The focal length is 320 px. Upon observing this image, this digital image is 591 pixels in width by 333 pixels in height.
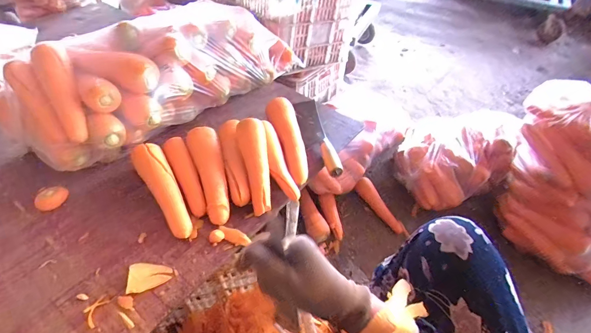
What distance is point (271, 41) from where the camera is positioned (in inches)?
29.47

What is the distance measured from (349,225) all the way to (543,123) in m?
0.576

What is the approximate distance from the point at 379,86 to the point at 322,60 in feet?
1.858

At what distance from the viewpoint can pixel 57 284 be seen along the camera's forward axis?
467 mm

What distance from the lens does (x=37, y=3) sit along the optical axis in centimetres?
111.3

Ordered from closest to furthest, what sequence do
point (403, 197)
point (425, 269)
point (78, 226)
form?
point (425, 269)
point (78, 226)
point (403, 197)

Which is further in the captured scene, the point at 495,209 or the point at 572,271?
the point at 495,209

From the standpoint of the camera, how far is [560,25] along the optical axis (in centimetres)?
194.8

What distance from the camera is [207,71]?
2.153 ft

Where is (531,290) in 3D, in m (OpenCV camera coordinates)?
(0.633, 0.331, 0.853)

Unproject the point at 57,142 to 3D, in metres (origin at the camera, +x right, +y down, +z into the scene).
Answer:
(-0.391, -0.040, 0.522)

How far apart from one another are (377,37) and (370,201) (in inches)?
47.67

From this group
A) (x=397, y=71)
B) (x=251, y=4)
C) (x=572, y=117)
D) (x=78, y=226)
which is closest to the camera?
(x=78, y=226)

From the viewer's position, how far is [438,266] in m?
0.420

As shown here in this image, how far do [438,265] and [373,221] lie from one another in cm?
56.9

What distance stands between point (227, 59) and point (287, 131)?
0.203 m

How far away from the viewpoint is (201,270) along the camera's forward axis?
498mm

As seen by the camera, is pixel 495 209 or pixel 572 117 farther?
pixel 495 209

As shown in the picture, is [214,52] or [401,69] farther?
[401,69]

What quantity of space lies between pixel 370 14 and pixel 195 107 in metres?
1.383

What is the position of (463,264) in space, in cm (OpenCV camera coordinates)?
(21.6, 12.6, 40.9)

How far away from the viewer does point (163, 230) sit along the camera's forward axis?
0.539 meters

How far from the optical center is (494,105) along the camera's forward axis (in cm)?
145.0
